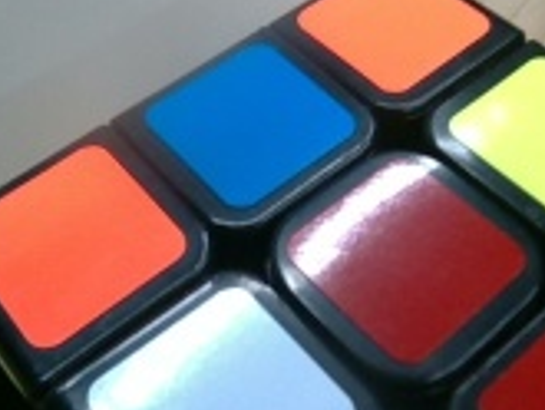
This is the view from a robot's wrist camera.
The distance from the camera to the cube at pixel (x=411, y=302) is 4.9 cm.
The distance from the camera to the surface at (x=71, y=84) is 13.0 cm.
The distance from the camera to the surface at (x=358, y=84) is 6.1 cm.
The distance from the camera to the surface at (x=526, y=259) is 5.1 cm.
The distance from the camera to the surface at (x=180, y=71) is 15.1 cm.
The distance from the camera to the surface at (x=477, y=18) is 6.5 cm.
